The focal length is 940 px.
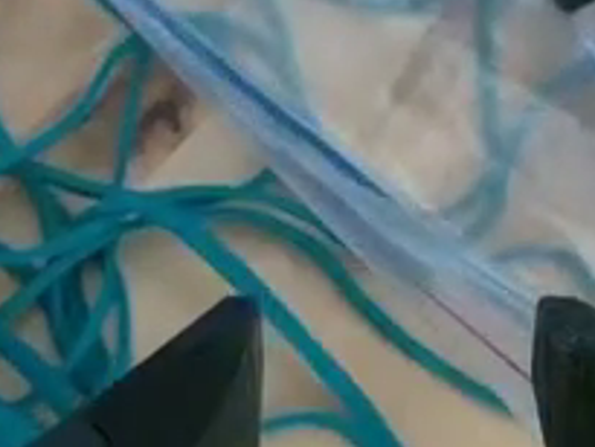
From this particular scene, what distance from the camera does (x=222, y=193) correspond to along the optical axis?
0.477 ft

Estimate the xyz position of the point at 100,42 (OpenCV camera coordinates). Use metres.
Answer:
(-0.031, -0.029, 0.146)

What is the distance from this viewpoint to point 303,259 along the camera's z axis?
0.486 ft

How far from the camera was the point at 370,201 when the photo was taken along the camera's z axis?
15.3cm

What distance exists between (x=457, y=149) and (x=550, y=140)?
18mm

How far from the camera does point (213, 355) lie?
0.09 metres

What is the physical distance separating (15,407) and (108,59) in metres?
0.05

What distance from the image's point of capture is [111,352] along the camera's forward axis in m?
0.14

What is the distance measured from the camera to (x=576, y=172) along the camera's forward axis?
16.7 centimetres

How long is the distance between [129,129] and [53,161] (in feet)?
0.04

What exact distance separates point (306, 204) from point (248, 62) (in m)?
0.03

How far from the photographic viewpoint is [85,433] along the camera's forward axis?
7.1cm

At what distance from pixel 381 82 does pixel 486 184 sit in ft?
0.08

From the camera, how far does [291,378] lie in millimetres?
143

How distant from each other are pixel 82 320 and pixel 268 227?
0.105ft

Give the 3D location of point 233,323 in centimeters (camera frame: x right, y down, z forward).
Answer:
(-0.7, 1.0, 9.6)

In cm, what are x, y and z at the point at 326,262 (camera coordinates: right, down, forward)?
(0.4, 0.6, 14.8)

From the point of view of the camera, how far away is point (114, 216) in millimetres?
138

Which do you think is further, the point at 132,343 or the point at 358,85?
the point at 358,85
